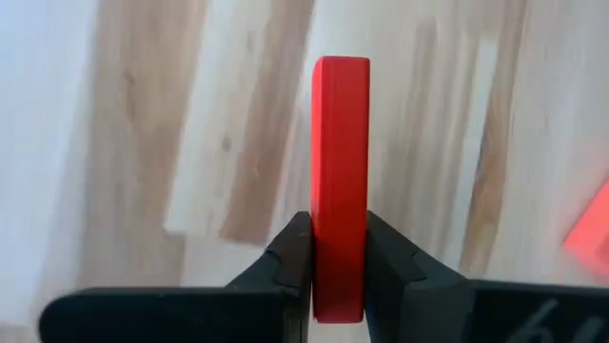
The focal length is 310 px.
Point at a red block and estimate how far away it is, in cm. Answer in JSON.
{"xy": [342, 181], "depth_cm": 8.2}
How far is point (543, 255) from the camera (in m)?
0.147
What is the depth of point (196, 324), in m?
0.036
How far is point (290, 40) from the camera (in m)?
0.133
